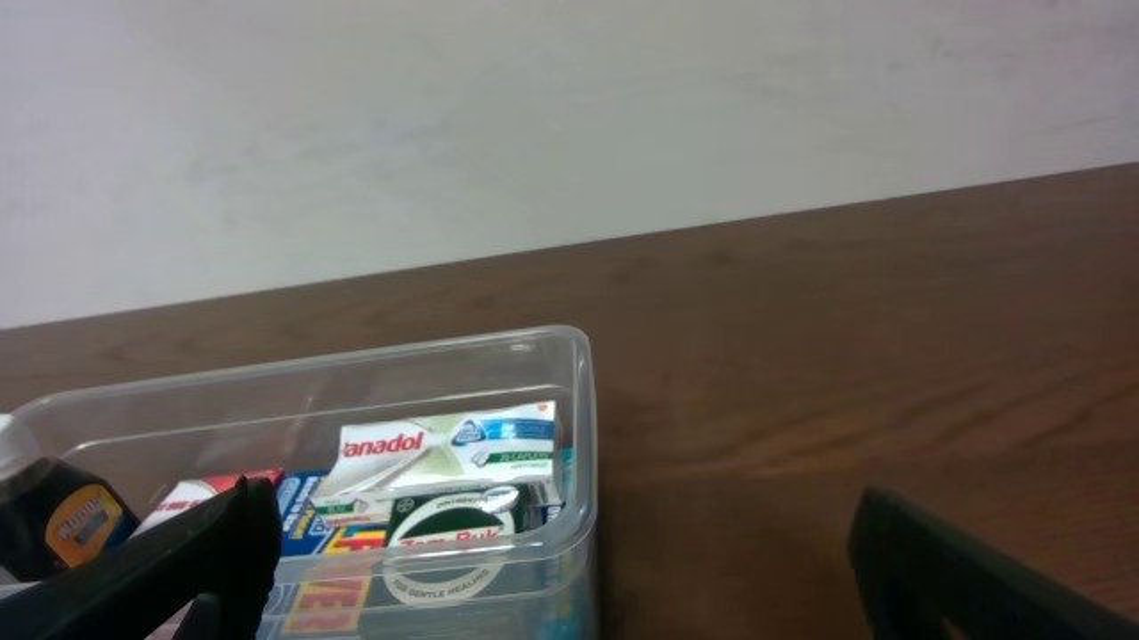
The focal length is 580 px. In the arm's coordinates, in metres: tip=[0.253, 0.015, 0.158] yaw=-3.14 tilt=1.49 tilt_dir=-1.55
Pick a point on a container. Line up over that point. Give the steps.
Container: pixel (155, 432)
Going straight down, the gripper lands: below the image
Error right in the image ≈ -0.270 m
Error up in the image ≈ 0.195 m
Image right, in the arm's axes = (cos(yaw), sin(yaw)) = (cos(-3.14), sin(-3.14)) = (-1.000, -0.002)
Image up, in the arm's axes = (-sin(yaw), cos(yaw)) = (0.002, -1.000)
Move = error right × image right + error up × image up = -0.270 × (-1.000, -0.002) + 0.195 × (0.002, -1.000) = (0.270, -0.194) m
Goal = tip + move = (0.253, 0.015) + (0.270, -0.194) = (0.523, -0.179) m
Length of the move = √(0.270² + (-0.194)²) = 0.332 m
Lined up before the move (within 0.02 m)? 0.332 ≥ 0.02, so no
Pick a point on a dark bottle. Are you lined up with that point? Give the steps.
Dark bottle: pixel (68, 518)
Going straight down, the gripper lands: below the image
Error right in the image ≈ -0.302 m
Error up in the image ≈ 0.150 m
Image right, in the arm's axes = (cos(yaw), sin(yaw)) = (cos(-3.14), sin(-3.14)) = (-1.000, -0.002)
Image up, in the arm's axes = (-sin(yaw), cos(yaw)) = (0.002, -1.000)
Move = error right × image right + error up × image up = -0.302 × (-1.000, -0.002) + 0.150 × (0.002, -1.000) = (0.302, -0.149) m
Goal = tip + move = (0.253, 0.015) + (0.302, -0.149) = (0.555, -0.134) m
Length of the move = √(0.302² + (-0.149)²) = 0.337 m
Lined up (within 0.02 m)? 0.337 ≥ 0.02, so no
